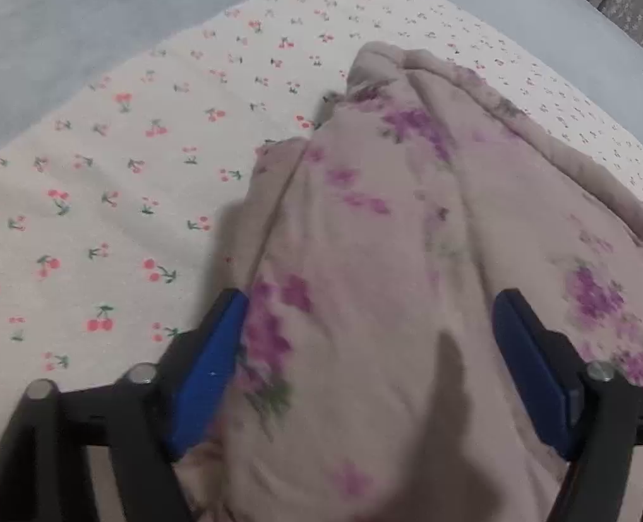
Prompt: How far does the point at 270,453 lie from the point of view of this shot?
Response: Estimated at 4.1 inches.

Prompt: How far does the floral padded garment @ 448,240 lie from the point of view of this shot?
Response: Estimated at 5.9 inches.

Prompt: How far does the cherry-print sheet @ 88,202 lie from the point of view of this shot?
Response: Estimated at 7.3 inches.

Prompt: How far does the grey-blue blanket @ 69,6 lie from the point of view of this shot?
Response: Estimated at 9.5 inches.

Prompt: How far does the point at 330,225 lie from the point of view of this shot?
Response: Estimated at 5.4 inches.

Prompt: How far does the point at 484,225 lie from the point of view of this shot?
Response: Estimated at 6.4 inches.

